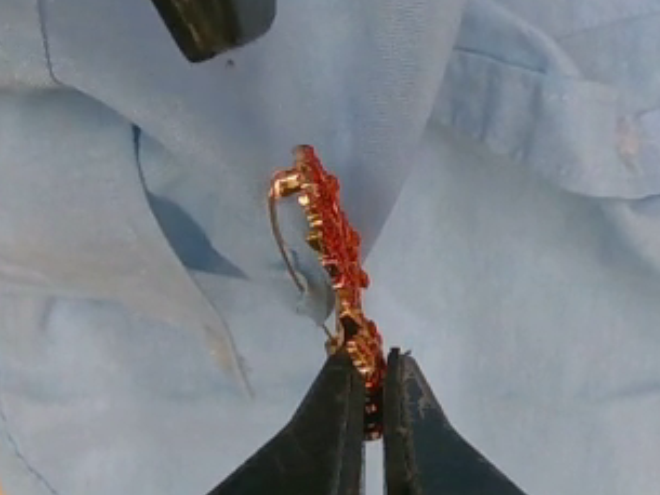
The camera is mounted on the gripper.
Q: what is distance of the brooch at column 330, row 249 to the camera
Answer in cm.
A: 13
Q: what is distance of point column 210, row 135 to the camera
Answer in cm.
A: 14
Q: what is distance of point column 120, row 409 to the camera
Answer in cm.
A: 30
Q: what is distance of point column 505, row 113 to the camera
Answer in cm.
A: 26
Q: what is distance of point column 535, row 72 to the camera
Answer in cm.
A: 25
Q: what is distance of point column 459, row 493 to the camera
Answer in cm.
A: 8
